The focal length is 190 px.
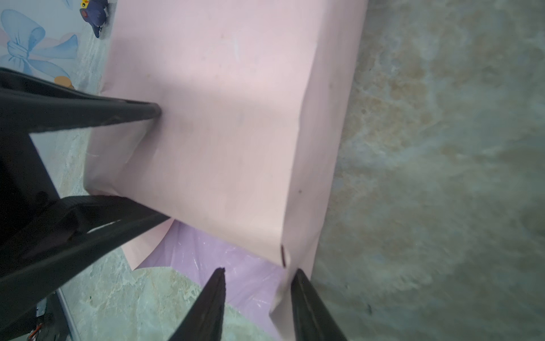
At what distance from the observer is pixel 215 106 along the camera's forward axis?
69mm

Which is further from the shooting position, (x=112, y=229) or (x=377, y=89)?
(x=377, y=89)

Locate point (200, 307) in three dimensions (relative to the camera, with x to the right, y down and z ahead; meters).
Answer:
(-0.022, 0.048, 0.072)

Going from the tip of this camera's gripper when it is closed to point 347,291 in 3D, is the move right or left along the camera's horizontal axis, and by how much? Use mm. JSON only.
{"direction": "right", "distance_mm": 49}

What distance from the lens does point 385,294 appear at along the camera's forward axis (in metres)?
0.095

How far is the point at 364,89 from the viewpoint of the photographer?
11.3cm

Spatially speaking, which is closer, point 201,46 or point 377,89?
point 201,46

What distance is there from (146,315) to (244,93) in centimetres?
22.9

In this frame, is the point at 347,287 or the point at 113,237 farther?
the point at 347,287

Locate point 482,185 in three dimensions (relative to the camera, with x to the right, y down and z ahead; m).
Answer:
(0.098, 0.006, 0.083)

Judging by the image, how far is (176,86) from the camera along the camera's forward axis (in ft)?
0.273

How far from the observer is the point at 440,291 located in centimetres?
8.6

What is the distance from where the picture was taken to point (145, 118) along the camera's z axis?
0.082 meters

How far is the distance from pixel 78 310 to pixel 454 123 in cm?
44.0

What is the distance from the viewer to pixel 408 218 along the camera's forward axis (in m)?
0.095

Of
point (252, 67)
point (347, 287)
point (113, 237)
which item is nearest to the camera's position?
point (252, 67)

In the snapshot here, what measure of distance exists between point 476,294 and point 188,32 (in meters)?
0.160

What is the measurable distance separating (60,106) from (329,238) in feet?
0.430

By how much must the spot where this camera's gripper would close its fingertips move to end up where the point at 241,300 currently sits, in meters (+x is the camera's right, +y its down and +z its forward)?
(-0.011, 0.037, 0.043)

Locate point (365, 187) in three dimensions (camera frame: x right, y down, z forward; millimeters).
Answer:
(60, 9, 106)

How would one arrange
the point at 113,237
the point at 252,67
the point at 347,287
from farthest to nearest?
the point at 347,287 → the point at 113,237 → the point at 252,67

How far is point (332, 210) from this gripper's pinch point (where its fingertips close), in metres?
0.056

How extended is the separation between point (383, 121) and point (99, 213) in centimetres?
16.6

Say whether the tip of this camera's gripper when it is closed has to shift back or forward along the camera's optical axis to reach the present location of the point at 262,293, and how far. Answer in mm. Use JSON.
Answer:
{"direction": "forward", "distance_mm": 35}

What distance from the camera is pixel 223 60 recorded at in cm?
6.9

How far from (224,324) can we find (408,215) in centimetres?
13.9

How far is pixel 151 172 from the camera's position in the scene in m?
0.083
